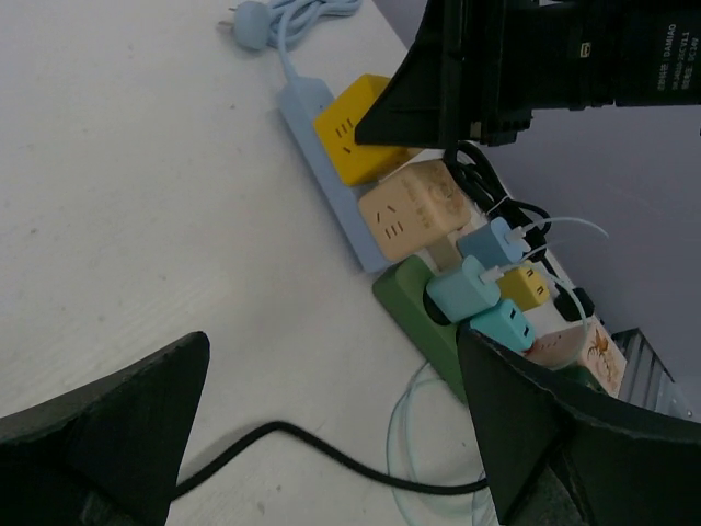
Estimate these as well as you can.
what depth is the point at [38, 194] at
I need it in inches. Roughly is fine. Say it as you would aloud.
Ten inches

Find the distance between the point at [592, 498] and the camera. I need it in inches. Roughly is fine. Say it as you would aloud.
Three inches

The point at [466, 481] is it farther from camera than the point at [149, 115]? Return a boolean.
True

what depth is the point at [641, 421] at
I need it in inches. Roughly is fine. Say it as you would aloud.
Three inches

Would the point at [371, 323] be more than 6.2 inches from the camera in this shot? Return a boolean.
True

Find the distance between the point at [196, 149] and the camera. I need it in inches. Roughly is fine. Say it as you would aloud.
Thirteen inches

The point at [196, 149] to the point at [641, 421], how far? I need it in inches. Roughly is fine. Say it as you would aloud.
Thirteen inches

